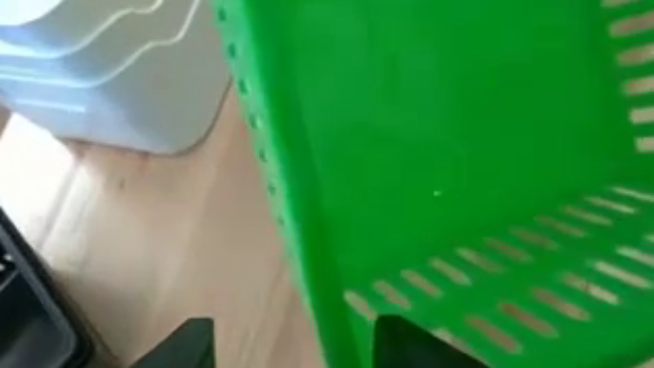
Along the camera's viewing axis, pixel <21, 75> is 30.0 centimetres out.
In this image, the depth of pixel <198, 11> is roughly 32.1 centimetres.
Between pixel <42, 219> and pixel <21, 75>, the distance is 10.2 centimetres.
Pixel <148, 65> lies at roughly 29.6 centimetres from the camera.
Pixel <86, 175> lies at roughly 37.3 centimetres from the camera.
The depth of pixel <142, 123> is 32.3 centimetres.
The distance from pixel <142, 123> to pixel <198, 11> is 6.0 centimetres.
